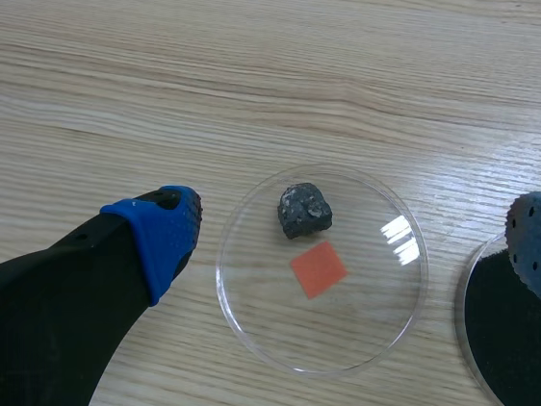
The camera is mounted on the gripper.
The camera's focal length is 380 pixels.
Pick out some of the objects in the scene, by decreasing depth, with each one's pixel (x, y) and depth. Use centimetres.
orange paper square: [320, 267]; 17.1 cm
dark gray rock: [303, 210]; 16.7 cm
clear petri dish: [345, 329]; 16.3 cm

